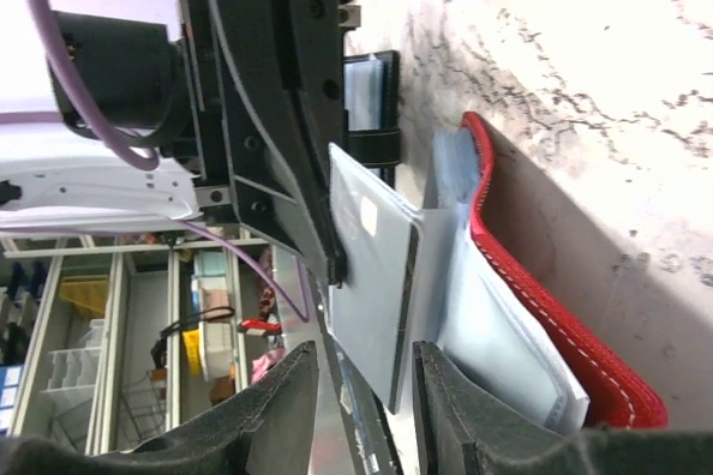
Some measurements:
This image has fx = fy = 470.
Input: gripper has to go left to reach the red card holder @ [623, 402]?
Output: no
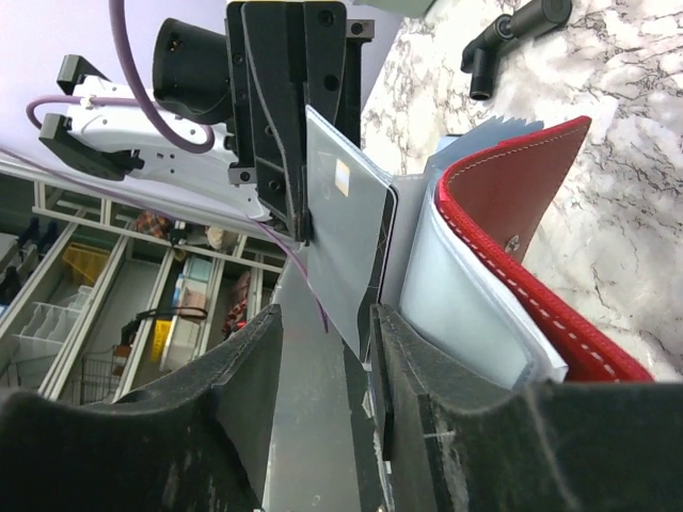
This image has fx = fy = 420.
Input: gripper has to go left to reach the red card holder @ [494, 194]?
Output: no
